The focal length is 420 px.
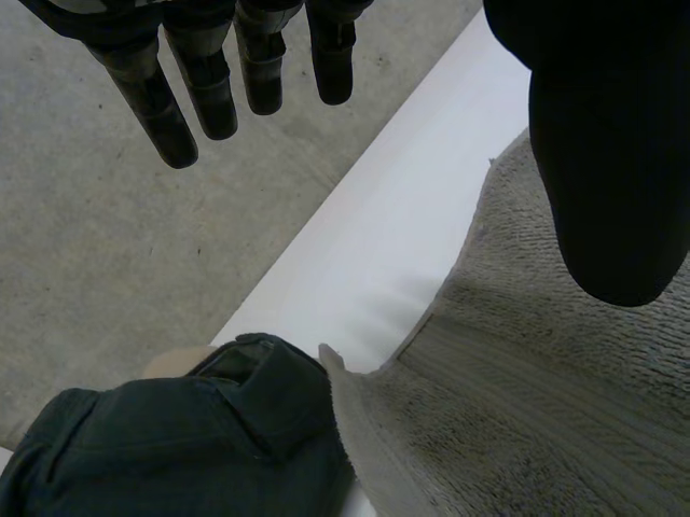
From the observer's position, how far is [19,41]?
514mm

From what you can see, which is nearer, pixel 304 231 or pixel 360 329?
pixel 360 329

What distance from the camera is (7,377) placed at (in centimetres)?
55.6

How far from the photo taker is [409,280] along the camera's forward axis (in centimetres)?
32.5

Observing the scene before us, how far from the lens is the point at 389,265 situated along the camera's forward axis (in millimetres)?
365

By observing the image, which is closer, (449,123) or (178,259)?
(449,123)

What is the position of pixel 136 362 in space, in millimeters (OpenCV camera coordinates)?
(-306, 146, 613)

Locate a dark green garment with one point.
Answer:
[184, 442]

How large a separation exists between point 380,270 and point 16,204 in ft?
1.59

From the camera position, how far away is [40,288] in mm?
557

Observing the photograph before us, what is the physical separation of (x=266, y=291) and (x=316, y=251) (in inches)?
4.27

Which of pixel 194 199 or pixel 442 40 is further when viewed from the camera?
pixel 442 40

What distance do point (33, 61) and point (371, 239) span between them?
1.574ft

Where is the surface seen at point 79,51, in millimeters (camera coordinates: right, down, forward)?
(-342, -271, 537)

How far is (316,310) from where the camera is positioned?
0.42 m

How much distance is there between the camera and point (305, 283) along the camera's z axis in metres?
0.49

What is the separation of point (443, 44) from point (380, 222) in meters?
0.46

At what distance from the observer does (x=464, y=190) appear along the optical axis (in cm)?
35.2
